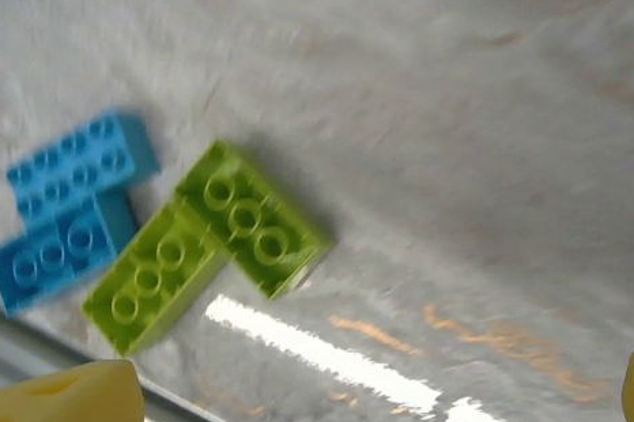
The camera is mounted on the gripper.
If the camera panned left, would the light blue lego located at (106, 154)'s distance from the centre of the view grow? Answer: no
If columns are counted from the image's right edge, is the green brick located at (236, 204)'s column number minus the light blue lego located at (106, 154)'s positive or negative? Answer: negative
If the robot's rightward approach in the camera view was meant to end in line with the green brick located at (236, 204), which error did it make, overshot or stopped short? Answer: overshot
